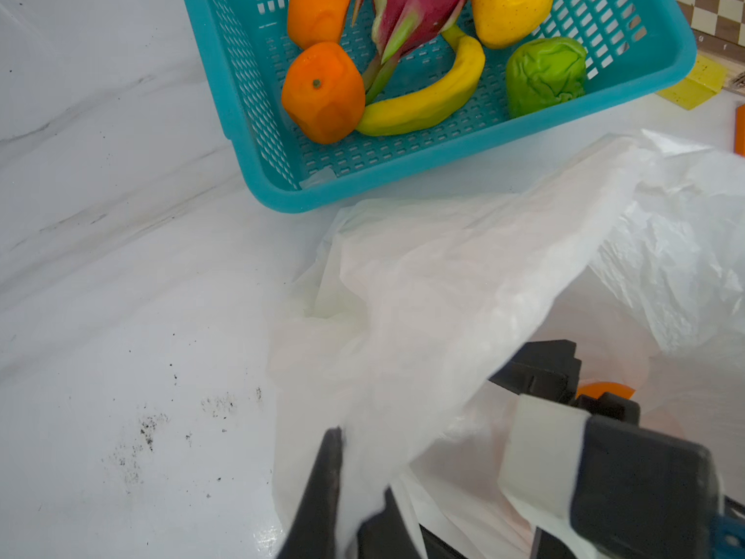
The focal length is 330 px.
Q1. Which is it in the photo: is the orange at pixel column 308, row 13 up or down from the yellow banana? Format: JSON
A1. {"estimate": "up"}

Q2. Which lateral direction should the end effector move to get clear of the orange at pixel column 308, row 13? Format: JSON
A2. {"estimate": "right"}

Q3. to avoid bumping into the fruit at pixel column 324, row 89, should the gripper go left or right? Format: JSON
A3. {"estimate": "right"}

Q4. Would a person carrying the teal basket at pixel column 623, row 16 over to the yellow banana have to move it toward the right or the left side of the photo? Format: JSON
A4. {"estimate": "left"}

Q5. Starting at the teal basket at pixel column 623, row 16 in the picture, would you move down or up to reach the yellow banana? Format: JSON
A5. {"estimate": "down"}

